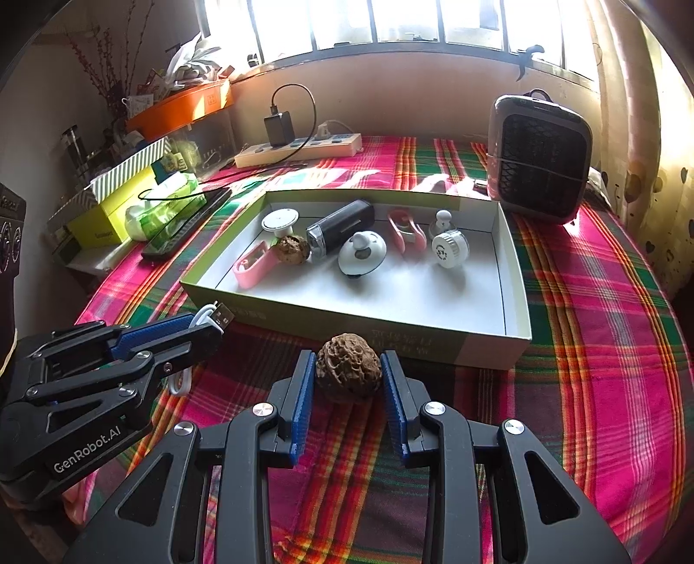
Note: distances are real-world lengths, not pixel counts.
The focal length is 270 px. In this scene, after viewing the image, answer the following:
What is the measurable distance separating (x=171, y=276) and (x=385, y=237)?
233 millimetres

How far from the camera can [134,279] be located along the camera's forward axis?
266 mm

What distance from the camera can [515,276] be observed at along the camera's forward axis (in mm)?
151

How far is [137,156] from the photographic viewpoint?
32.6 cm

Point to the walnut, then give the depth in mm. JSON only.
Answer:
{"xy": [349, 368], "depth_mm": 101}

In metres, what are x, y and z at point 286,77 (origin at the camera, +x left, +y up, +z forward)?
(0.135, 0.491, 0.460)

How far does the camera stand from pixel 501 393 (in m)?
0.128

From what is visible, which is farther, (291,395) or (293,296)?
(293,296)

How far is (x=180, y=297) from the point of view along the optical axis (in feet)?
0.735

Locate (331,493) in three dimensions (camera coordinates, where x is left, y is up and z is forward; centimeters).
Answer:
(0.7, -10.2, 10.7)

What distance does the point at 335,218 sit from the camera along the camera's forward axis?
8.66 inches

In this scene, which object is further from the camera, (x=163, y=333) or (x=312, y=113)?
(x=312, y=113)

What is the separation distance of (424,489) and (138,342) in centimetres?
16.7

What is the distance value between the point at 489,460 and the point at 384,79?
0.610m

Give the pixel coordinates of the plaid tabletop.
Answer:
(607, 324)

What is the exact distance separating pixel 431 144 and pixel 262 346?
462mm

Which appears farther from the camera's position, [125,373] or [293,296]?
[293,296]

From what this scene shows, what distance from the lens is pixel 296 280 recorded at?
0.214 m

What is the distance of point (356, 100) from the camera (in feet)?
1.546
